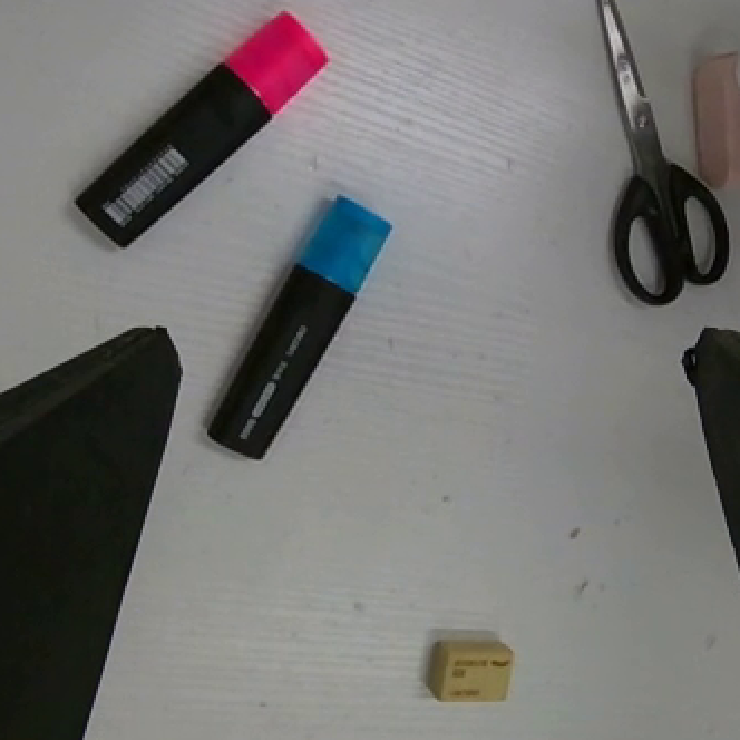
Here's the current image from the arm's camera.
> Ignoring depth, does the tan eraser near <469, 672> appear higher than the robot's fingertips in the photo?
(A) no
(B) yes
A
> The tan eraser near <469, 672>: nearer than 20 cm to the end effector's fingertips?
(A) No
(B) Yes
A
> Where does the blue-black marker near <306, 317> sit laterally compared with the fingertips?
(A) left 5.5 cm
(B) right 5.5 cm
A
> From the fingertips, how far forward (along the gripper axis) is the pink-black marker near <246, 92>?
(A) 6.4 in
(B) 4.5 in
A
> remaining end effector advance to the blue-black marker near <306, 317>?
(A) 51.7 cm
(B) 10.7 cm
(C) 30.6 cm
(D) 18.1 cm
B
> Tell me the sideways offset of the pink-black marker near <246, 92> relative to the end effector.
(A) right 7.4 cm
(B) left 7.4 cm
B
